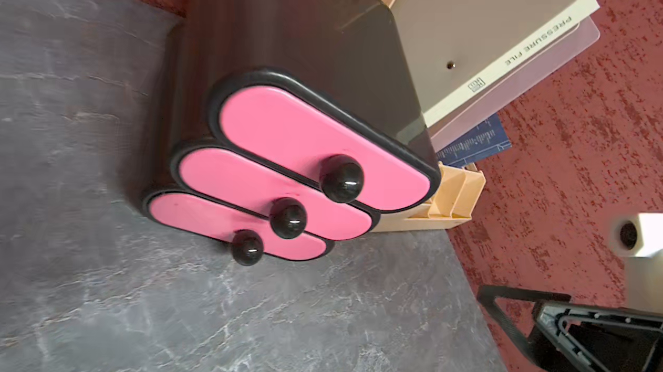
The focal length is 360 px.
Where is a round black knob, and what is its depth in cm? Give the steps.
Position in the image: (288, 215)
Edge pixels: (288, 198), (288, 238)
Size in pixels = 238 - 198 = 40 px
Actual size: about 3.0 cm
Distance = focal length * actual size / size in pixels = 360 * 3.0 / 40 = 27.0 cm
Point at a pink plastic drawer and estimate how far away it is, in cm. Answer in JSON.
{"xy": [270, 123], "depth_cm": 21.8}
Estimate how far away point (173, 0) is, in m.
0.455
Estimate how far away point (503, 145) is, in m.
0.548
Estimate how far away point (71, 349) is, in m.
0.238
